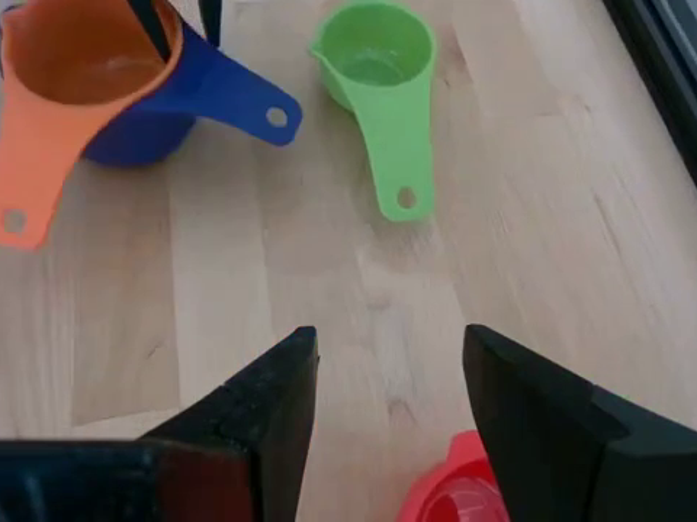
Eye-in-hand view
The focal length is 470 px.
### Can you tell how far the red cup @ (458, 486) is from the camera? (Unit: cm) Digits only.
17.8

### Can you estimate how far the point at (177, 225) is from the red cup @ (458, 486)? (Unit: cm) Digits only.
18.0

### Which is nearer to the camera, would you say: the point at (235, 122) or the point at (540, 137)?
point at (235, 122)

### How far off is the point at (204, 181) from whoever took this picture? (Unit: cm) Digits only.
25.5

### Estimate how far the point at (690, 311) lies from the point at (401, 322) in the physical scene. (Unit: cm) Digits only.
15.1

